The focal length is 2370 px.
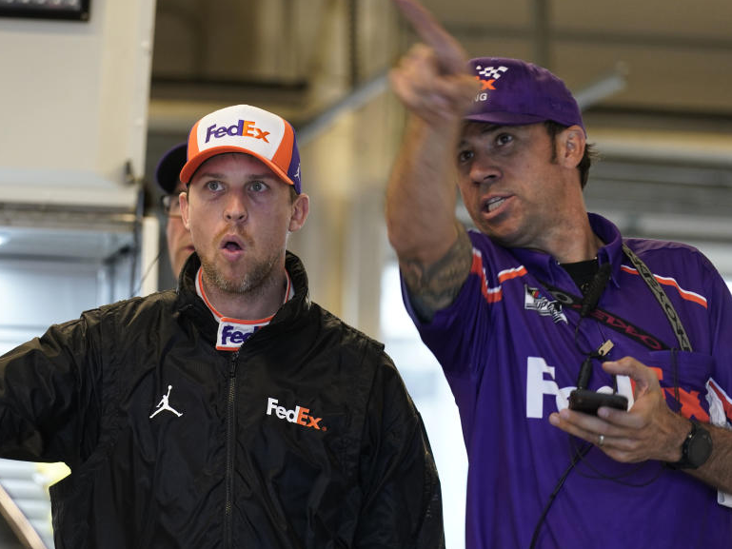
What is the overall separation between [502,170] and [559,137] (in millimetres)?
245

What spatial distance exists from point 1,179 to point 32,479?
1.28 metres

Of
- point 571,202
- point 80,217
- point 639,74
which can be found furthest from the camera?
point 639,74

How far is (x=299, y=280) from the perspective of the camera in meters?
5.37

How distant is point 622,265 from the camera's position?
5.35 meters

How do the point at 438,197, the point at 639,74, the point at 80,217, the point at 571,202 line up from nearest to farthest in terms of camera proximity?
the point at 438,197 < the point at 571,202 < the point at 80,217 < the point at 639,74

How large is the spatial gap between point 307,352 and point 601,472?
2.39 feet

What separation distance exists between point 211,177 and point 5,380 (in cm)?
82

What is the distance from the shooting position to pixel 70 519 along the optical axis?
4.79m

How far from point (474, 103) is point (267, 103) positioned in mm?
17252

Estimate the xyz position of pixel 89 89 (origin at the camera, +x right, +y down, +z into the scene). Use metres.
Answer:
(-0.87, -0.58, 7.44)

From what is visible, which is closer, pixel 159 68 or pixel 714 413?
pixel 714 413

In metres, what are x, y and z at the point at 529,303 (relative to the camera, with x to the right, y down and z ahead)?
(0.35, 0.06, 5.08)

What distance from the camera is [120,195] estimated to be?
7365 millimetres

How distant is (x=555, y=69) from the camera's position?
22017mm

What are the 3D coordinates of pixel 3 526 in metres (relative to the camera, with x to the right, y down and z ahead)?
(-0.47, 0.33, 3.06)

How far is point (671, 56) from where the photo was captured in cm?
2178

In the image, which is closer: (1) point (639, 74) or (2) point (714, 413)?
(2) point (714, 413)

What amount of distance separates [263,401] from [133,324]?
0.39 metres

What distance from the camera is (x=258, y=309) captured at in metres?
5.16

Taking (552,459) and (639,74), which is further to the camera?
(639,74)

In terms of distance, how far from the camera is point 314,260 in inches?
833

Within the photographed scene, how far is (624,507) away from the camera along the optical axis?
4773 mm
